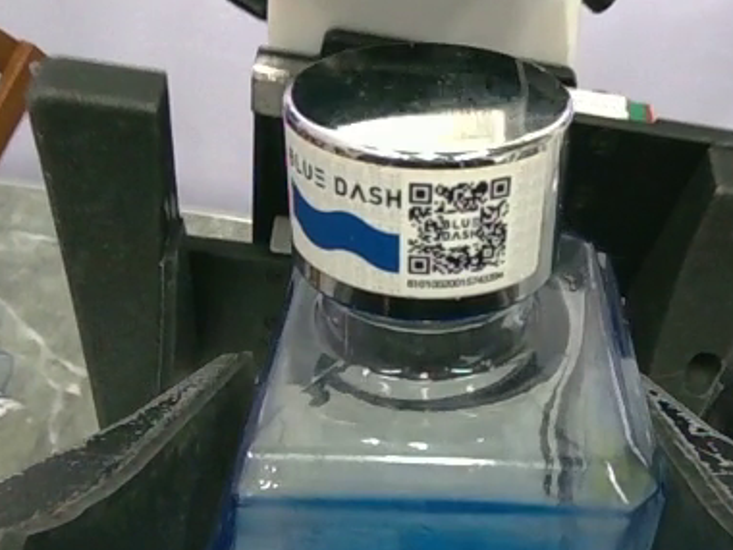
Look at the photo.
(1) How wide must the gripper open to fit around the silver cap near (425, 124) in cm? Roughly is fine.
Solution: 3 cm
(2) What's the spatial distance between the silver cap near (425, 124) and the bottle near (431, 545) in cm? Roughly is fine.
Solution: 5 cm
